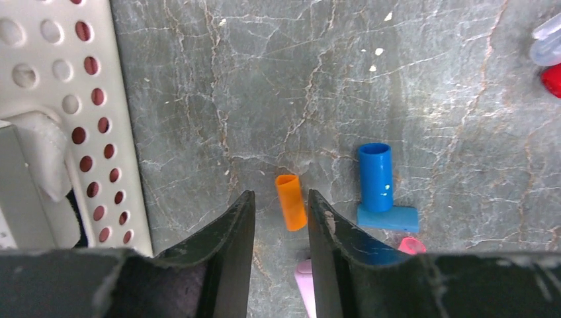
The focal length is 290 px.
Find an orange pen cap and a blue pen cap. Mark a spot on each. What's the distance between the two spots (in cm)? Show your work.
Orange pen cap: pixel (292, 202), depth ≈ 15.6 cm
Blue pen cap: pixel (376, 176), depth ≈ 13.4 cm
Offset across the image ≈ 4.2 cm
Depth offset = 15.6 - 13.4 = 2.2 cm
Distance = √(offset across the image² + depth offset²) = √(4.2² + 2.2²) = 4.7 cm
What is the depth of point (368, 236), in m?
0.087
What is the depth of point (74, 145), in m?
0.128
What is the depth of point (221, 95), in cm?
14.8
